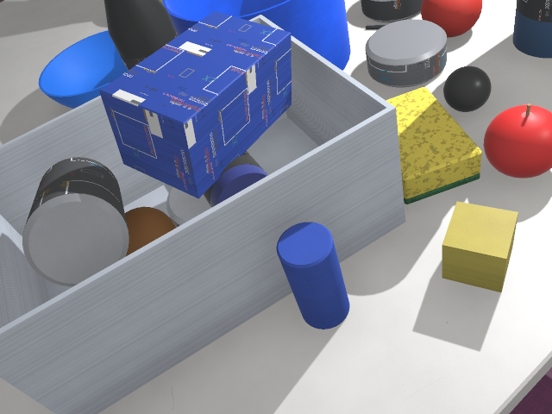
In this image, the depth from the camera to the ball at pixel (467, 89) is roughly 46.2 centimetres.
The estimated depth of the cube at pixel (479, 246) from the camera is 34.1 centimetres.
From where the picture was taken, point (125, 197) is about 51.2 centimetres away.
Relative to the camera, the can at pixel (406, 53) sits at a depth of 52.1 centimetres.
